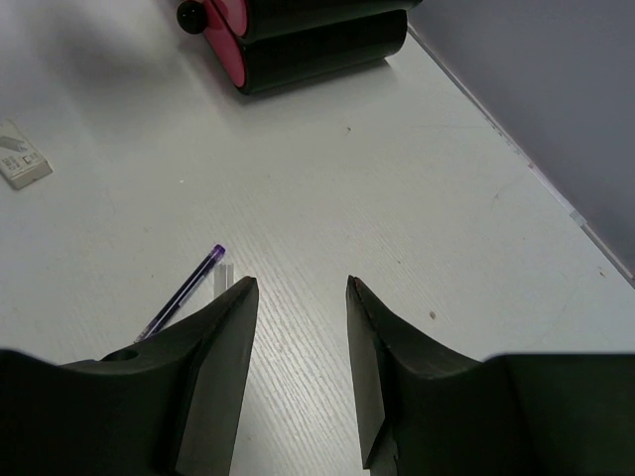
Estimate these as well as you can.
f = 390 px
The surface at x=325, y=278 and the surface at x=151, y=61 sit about 28.6 centimetres from each other.
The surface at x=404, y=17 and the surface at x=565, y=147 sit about 23.1 centimetres from each other.
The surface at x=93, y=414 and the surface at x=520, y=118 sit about 52.6 centimetres from each other.
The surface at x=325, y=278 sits 33.7 centimetres from the camera.
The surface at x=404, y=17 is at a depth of 40.5 centimetres.
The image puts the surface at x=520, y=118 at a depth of 46.4 centimetres.
